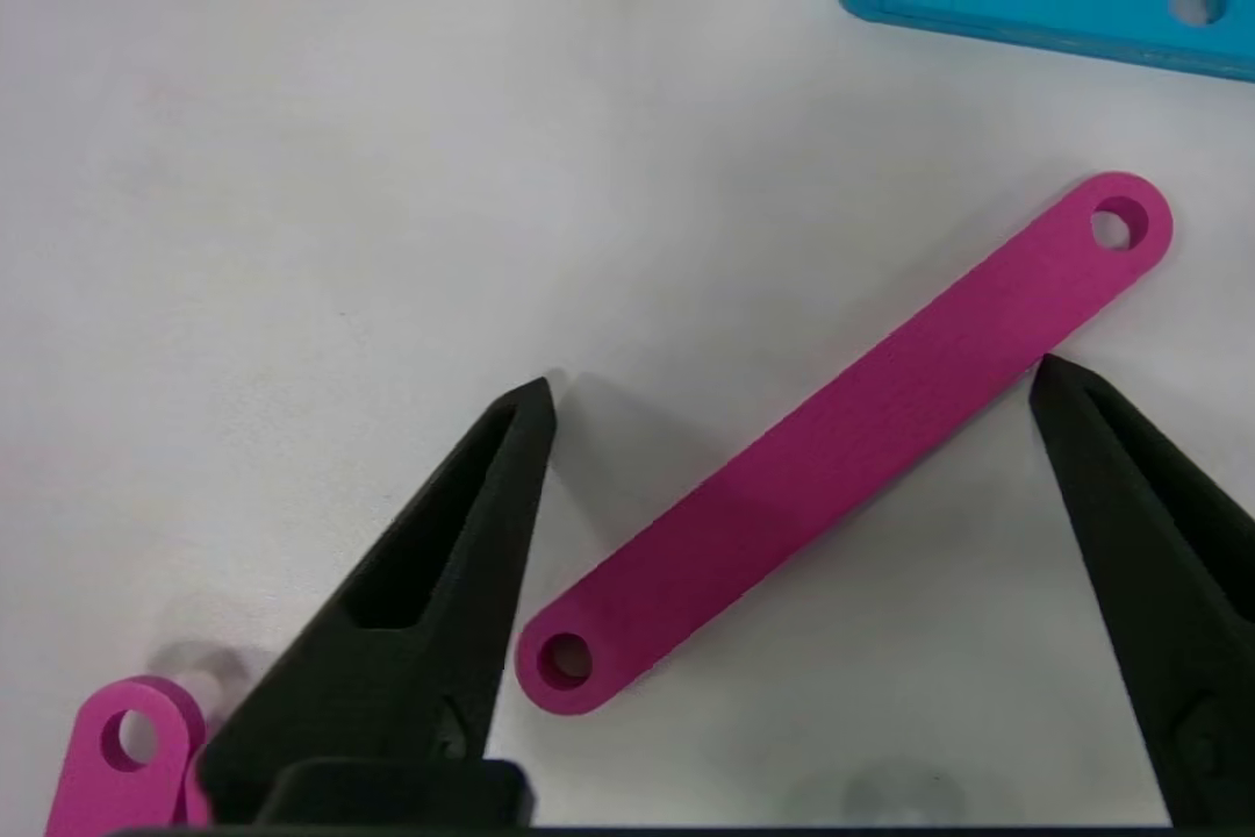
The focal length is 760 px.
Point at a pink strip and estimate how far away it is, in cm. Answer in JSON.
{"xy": [983, 333], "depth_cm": 12.0}
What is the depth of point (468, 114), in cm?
13.1
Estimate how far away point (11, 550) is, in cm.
13.2
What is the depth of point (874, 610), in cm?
12.3
